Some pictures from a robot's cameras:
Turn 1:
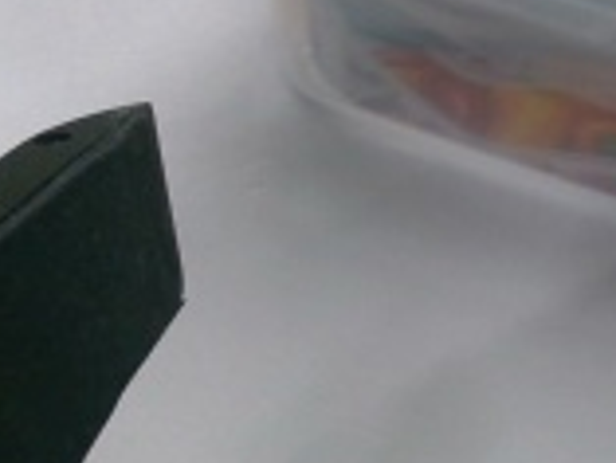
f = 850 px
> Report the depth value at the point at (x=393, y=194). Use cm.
Somewhere near 16.8 centimeters.
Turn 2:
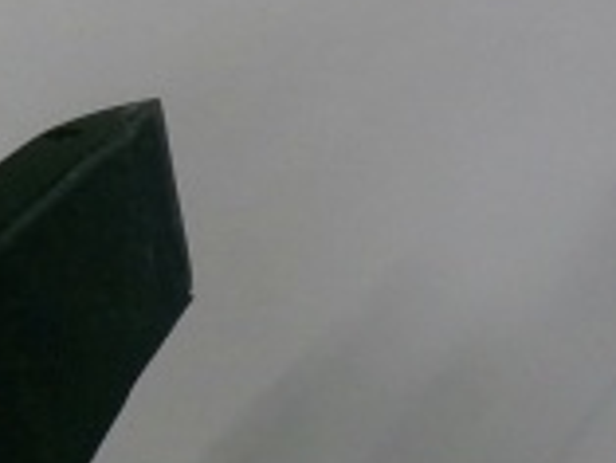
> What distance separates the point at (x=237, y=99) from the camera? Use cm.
Roughly 16.2 centimeters from the viewpoint.
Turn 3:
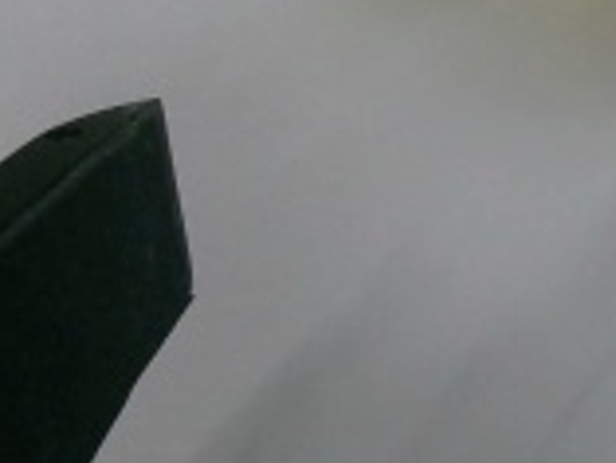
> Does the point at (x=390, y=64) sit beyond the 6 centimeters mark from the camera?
Yes.
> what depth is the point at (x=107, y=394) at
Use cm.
I'd estimate 9.0 centimeters.
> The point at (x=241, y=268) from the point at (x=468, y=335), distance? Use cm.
About 3.8 centimeters, straight-line.
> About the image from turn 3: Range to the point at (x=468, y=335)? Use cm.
13.4 centimeters, roughly.
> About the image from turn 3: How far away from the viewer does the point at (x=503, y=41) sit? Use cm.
Estimated at 16.0 centimeters.
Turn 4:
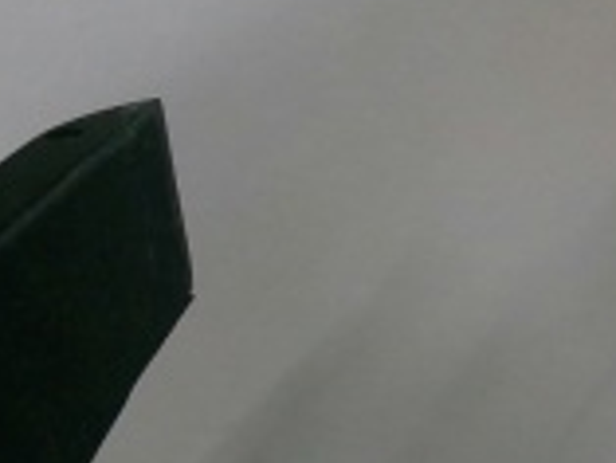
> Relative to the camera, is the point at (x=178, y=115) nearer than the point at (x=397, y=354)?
No.
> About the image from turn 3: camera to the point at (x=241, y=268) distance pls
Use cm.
Roughly 14.4 centimeters from the viewpoint.
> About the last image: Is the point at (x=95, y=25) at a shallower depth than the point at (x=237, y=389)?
No.
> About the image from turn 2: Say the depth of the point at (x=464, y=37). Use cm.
16.6 centimeters, roughly.
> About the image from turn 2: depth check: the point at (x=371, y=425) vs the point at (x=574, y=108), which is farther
The point at (x=574, y=108) sits farther back.
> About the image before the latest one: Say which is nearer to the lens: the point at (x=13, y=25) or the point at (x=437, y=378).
The point at (x=437, y=378) is in front.
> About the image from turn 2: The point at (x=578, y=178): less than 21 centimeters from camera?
Yes.
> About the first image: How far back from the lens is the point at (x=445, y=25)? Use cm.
Depth: 14.1 centimeters.
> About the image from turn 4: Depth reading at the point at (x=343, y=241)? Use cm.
14.5 centimeters.
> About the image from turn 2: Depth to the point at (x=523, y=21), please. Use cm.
About 16.7 centimeters from the camera.
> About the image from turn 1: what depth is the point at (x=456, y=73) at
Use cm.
Approximately 15.2 centimeters.
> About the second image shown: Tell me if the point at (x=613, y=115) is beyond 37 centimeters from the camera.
No.
